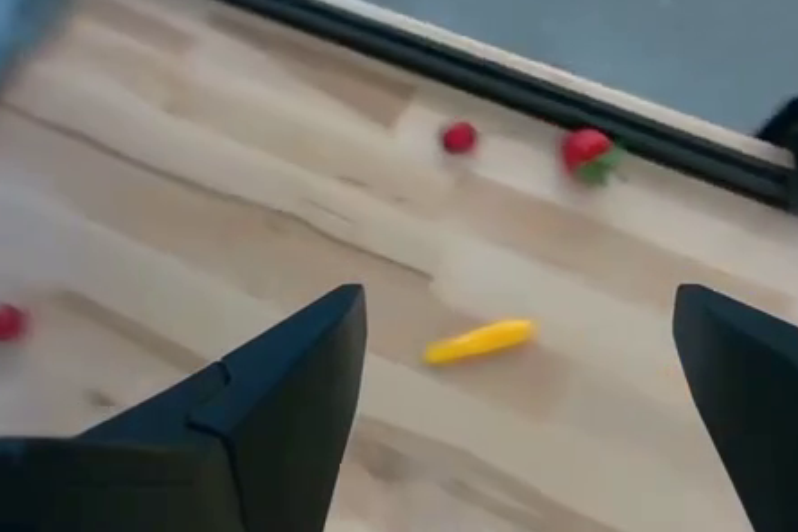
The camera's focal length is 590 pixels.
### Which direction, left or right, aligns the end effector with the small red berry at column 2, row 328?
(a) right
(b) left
b

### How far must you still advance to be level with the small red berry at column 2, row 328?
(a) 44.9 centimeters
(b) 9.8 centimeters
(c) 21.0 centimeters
c

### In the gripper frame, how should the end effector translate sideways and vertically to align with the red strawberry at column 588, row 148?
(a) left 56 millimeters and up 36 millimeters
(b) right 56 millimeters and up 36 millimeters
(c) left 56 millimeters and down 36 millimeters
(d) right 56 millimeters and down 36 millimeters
d

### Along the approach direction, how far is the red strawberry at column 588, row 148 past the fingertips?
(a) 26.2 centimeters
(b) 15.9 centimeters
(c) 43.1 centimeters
a

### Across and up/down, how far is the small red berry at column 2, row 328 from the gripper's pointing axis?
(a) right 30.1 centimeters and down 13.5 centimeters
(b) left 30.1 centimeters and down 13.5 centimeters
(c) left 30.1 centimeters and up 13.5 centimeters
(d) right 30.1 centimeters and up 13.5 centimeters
b

